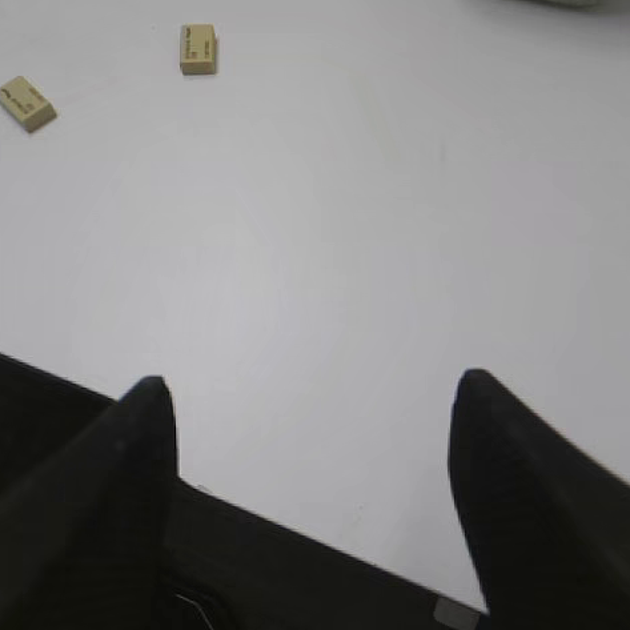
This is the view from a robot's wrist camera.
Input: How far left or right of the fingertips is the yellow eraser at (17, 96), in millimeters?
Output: Left by 176 millimeters
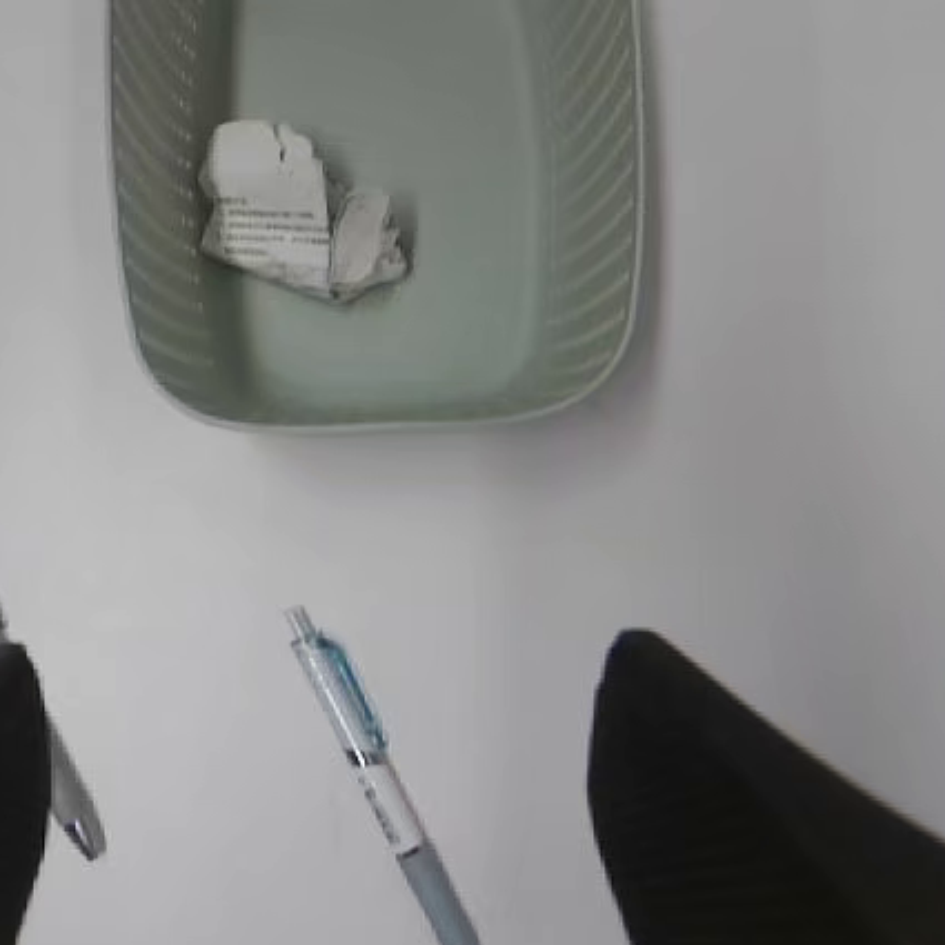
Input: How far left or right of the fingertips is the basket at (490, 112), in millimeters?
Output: Right by 67 millimeters
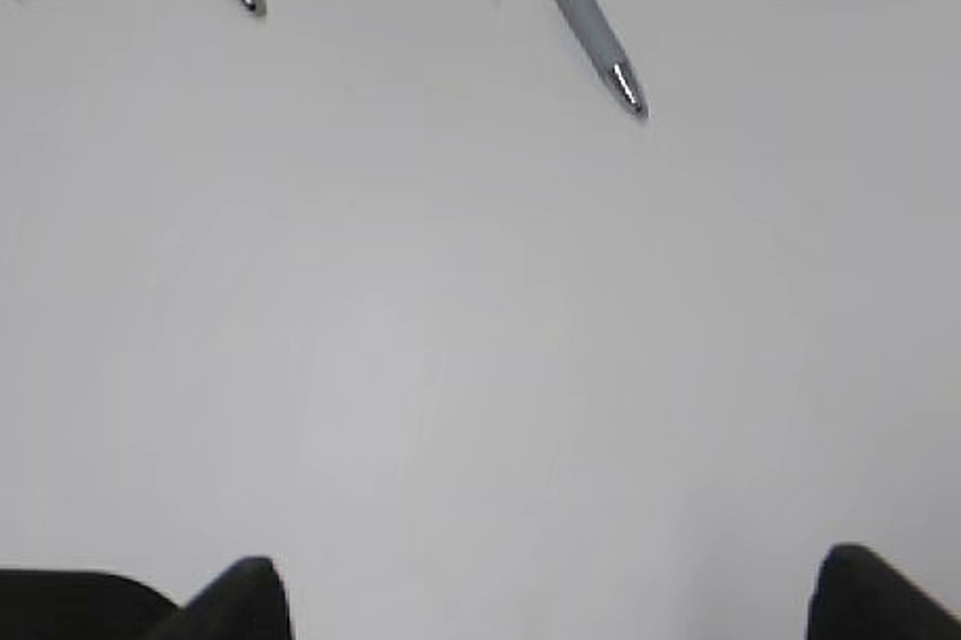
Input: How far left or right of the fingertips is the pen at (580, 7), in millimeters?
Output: Right by 15 millimeters
